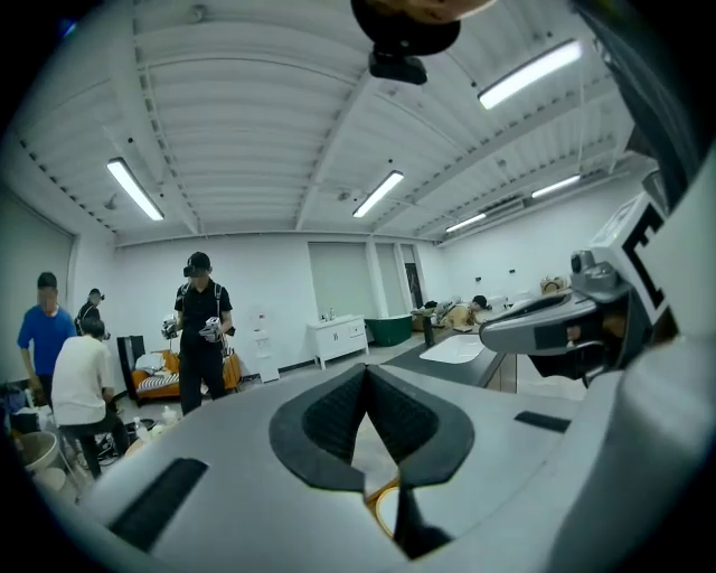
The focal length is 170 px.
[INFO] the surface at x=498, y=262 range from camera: 4.1m
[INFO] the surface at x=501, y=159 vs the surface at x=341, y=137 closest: The surface at x=341, y=137
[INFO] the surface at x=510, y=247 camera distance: 3.8m
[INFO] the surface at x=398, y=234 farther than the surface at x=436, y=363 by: 3.9m
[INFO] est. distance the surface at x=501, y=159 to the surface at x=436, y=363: 3.3m
